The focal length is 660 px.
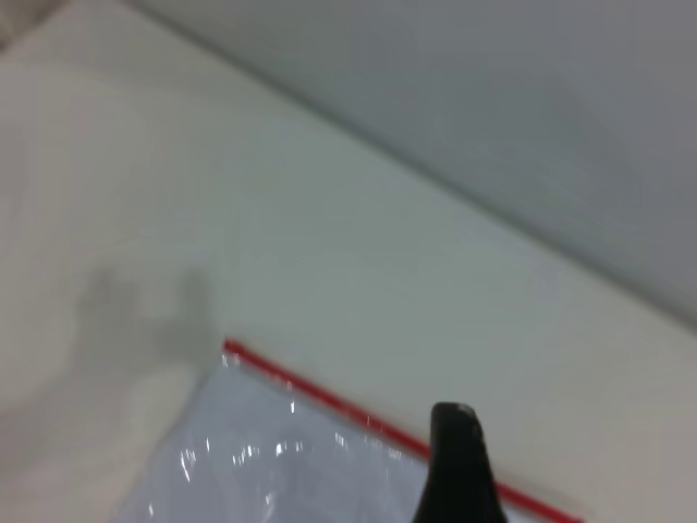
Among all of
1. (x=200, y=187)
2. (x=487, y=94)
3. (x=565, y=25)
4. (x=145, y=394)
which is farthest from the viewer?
(x=200, y=187)

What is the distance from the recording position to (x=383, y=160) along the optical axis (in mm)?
661

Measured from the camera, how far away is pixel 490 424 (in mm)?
515

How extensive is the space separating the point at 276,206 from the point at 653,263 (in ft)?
1.118

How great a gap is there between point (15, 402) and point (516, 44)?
51.5 cm

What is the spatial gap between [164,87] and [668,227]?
1.814 feet

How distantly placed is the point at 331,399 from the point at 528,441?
15.7 cm

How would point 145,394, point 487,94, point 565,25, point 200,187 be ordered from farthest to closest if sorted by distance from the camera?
point 200,187
point 145,394
point 487,94
point 565,25

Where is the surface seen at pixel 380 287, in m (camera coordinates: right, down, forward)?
(0.034, 0.018, 0.590)

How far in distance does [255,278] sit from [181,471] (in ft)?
0.590

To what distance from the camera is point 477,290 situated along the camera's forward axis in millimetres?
572

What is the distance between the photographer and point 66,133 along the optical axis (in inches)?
29.75

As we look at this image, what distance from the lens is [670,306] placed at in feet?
1.749

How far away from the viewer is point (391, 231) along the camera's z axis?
2.025 ft

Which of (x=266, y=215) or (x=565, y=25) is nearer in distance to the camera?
(x=565, y=25)

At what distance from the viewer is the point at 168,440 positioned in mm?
556

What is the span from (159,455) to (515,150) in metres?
0.379

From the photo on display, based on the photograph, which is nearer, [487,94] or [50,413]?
[487,94]

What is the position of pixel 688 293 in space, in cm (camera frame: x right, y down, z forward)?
(26.2, 2.0, 50.6)

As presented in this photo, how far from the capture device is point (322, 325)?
58.2 centimetres

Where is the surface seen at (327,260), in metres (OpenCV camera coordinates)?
(-0.014, -0.006, 0.613)

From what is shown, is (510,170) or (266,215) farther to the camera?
(266,215)

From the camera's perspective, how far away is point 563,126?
460mm
